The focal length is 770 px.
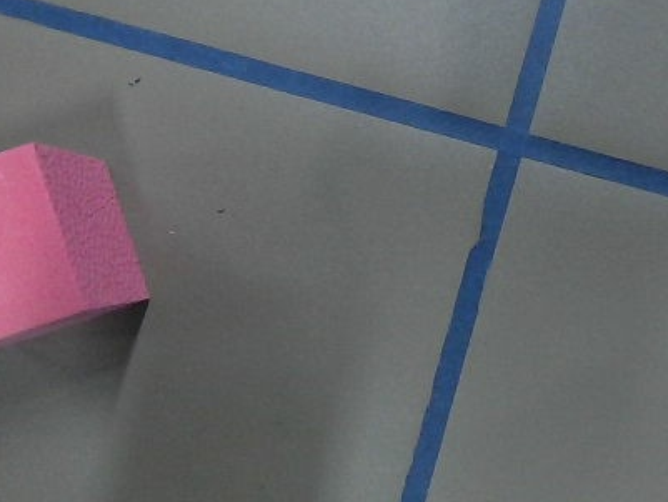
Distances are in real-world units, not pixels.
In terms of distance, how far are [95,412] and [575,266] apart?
0.207 metres

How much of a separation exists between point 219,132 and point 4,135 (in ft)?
0.296

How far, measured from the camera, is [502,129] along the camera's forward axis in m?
0.310

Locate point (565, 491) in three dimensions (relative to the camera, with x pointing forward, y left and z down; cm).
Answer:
(30.8, -9.4, 9.8)

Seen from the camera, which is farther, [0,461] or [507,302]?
[0,461]

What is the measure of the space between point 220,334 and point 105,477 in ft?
0.249

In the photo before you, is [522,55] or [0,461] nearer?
[522,55]

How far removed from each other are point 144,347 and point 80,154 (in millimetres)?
82

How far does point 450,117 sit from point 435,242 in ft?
0.170

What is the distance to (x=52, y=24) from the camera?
33.2 cm

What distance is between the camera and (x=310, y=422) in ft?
1.052

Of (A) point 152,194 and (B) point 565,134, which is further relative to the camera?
(A) point 152,194

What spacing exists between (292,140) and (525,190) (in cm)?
9.8

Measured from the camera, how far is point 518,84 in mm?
310

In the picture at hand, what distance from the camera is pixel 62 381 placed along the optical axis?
13.09 inches

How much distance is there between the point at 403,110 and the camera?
0.315m

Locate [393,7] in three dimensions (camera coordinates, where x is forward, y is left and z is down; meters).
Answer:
(0.315, -0.025, -0.101)

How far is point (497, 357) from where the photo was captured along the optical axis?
1.021ft

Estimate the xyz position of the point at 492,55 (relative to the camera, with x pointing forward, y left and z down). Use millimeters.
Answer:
(311, -65, -80)

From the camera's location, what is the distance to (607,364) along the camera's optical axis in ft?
1.004

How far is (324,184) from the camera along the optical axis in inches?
12.57
